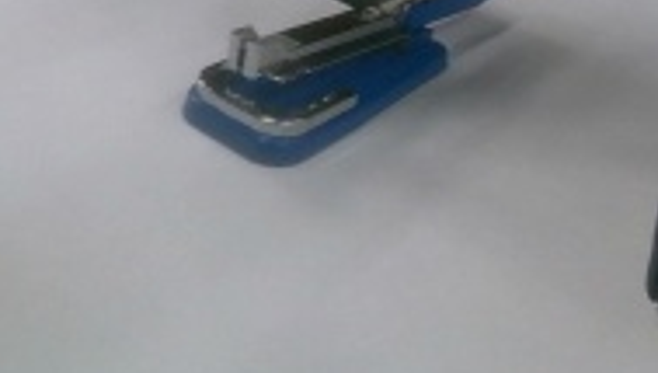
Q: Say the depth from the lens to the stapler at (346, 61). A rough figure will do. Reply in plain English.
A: The stapler at (346, 61) sits about 315 millimeters away.
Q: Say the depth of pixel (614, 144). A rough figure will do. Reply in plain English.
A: Pixel (614, 144) sits about 338 millimeters away.
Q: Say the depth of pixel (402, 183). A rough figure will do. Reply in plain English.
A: Pixel (402, 183) sits about 287 millimeters away.
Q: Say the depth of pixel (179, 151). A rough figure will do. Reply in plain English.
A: Pixel (179, 151) sits about 278 millimeters away.
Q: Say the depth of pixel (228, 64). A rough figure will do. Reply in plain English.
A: Pixel (228, 64) sits about 280 millimeters away.
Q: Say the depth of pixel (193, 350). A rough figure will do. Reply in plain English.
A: Pixel (193, 350) sits about 206 millimeters away.
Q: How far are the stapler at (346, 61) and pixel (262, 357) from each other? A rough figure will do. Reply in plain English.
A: Estimated: 147 millimeters.
